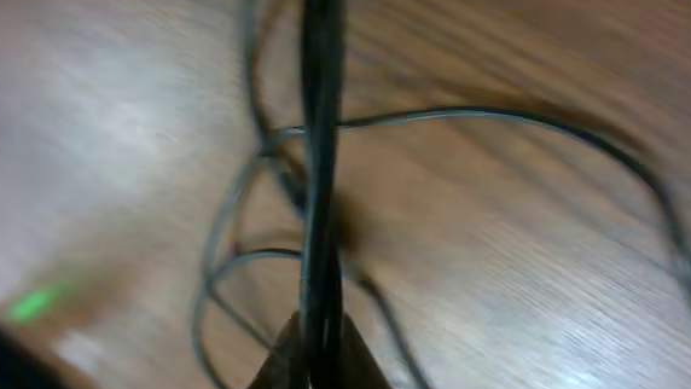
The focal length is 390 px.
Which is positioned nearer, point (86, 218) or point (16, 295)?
point (86, 218)

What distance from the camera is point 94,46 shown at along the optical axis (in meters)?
0.17

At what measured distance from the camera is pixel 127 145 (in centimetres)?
18.2

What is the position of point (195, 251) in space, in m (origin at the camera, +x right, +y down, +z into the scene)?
(-0.076, 0.029, 0.194)

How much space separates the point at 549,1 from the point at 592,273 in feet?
0.29

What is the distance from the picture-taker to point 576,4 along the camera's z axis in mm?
111

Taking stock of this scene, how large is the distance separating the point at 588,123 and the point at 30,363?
0.40 metres

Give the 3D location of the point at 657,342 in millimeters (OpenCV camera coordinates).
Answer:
(107, 51, 140)

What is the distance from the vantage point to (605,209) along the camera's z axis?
12.9cm

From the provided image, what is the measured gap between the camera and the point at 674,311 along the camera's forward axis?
0.14 meters

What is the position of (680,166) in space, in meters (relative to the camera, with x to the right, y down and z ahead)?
(0.098, -0.008, 0.119)

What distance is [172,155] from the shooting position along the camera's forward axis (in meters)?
0.18

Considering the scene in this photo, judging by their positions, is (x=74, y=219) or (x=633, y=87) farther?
(x=74, y=219)

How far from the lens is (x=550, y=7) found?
11.3 cm

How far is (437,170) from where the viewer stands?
0.14 meters

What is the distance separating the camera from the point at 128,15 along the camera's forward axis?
15.6 centimetres

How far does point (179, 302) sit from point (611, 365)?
0.657 ft

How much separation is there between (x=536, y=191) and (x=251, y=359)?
0.543 ft

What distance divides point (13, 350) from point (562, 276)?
38.6cm

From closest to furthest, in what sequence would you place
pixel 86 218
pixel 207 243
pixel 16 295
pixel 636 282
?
1. pixel 636 282
2. pixel 207 243
3. pixel 86 218
4. pixel 16 295

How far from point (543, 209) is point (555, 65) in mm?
47

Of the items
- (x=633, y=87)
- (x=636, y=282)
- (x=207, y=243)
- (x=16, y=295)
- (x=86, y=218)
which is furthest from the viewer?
(x=16, y=295)

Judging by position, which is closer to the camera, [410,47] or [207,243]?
[410,47]
